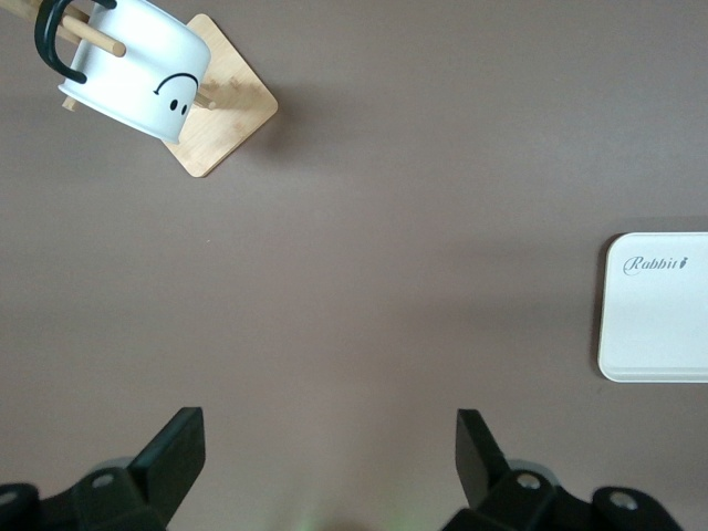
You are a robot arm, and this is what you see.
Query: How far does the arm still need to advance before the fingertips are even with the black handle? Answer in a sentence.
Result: The axial distance from the jaws to the black handle is 14.2 cm.
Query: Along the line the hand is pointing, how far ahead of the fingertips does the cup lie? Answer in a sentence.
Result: Along the tool axis, the cup sits beyond the tool tip by 17.6 cm.
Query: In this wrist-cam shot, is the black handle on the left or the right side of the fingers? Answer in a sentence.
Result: In the photo, the black handle is found to the left of the gripper.
